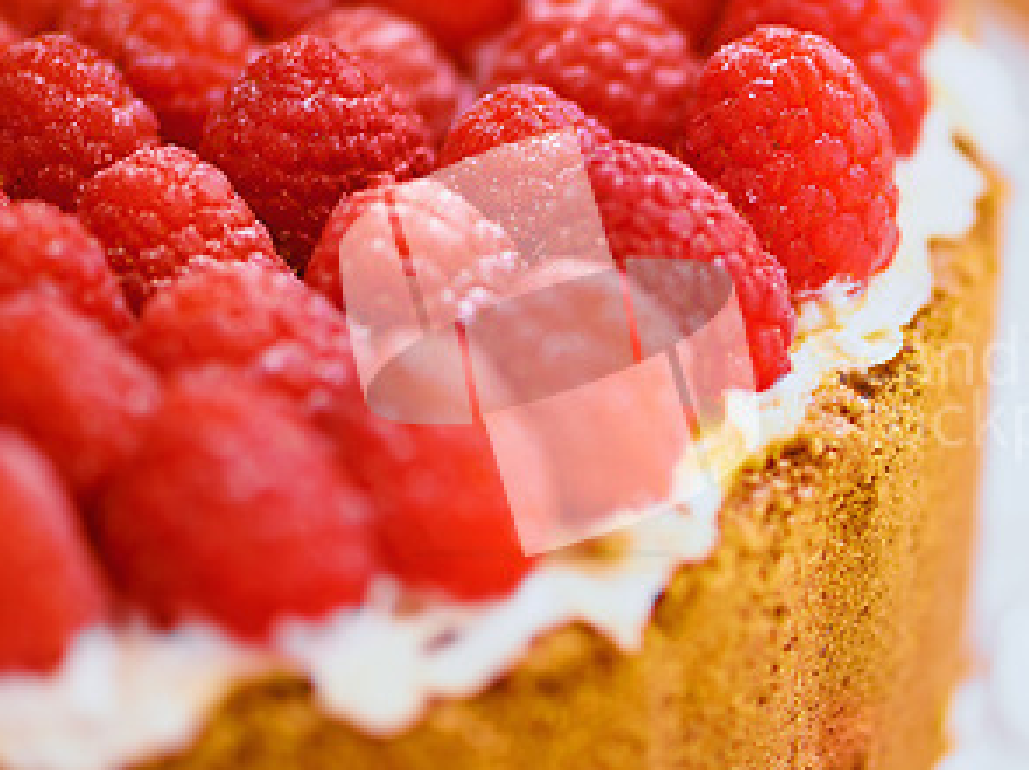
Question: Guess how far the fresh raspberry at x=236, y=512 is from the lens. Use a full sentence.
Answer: The depth of the fresh raspberry at x=236, y=512 is 21.1 cm.

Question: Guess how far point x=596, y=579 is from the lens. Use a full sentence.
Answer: The depth of point x=596, y=579 is 22.5 cm.

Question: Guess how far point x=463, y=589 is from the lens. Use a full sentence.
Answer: The depth of point x=463, y=589 is 22.0 cm.

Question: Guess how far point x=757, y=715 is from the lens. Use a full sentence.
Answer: The depth of point x=757, y=715 is 24.6 cm.

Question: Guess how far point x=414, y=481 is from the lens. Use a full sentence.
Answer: The depth of point x=414, y=481 is 21.7 cm.

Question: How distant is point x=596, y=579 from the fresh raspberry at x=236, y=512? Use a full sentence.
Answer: The direct distance between the fresh raspberry at x=236, y=512 and point x=596, y=579 works out to 3.0 cm.

